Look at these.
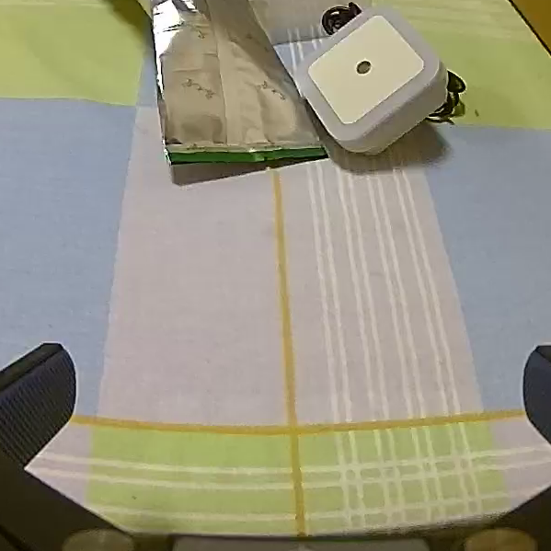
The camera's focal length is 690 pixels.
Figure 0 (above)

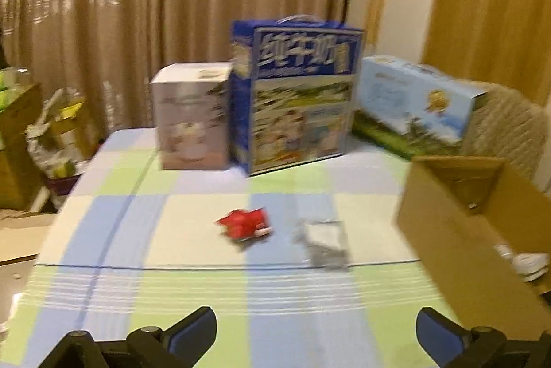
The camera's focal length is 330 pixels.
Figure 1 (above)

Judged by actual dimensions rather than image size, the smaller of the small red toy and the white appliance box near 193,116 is the small red toy.
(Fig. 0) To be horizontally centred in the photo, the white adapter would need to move left.
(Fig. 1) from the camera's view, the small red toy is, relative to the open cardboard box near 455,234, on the left.
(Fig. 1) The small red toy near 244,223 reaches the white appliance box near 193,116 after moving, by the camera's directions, 0.114 m to the left, 0.188 m up and 0.072 m forward.
